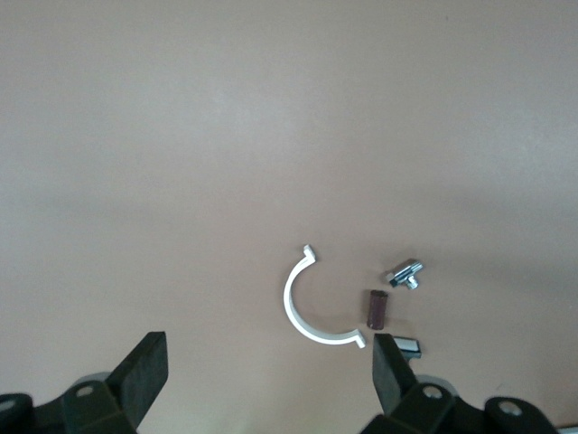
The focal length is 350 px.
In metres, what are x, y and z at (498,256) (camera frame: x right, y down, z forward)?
(0.333, 0.057, 0.559)

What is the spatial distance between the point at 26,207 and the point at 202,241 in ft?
1.204

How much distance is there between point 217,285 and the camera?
2.126 ft

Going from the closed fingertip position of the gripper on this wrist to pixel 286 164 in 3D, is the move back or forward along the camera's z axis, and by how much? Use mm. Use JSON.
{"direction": "forward", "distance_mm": 420}

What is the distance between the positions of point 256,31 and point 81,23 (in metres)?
0.308

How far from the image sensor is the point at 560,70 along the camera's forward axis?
1.631 feet

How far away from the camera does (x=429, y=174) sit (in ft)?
1.811

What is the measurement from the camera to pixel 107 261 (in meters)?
0.675

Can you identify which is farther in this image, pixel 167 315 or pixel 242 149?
pixel 167 315

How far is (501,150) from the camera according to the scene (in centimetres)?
52.9

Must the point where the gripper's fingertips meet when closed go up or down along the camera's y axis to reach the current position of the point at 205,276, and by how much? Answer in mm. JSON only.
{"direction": "down", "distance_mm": 40}

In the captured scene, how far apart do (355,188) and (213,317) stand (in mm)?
357

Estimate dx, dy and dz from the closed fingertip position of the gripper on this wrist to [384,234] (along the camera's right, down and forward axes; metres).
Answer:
(0.164, -0.039, 0.418)

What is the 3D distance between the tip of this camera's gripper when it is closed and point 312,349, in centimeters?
51.1

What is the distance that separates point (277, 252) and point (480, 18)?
0.471 metres

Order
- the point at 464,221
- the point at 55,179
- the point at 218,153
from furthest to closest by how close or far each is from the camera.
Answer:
the point at 55,179 → the point at 218,153 → the point at 464,221

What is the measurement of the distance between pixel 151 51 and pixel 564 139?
0.664 metres

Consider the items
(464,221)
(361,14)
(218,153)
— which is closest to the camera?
(361,14)

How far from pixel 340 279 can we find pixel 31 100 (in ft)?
2.120

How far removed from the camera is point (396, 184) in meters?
0.563

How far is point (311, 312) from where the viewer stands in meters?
0.629

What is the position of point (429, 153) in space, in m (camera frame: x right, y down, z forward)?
(0.215, -0.106, 0.546)

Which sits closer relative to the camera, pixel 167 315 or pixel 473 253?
pixel 473 253

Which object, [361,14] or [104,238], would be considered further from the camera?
[104,238]

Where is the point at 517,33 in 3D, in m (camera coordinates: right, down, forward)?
(0.322, -0.268, 0.496)

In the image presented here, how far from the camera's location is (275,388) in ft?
2.202

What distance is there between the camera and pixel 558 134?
512 millimetres
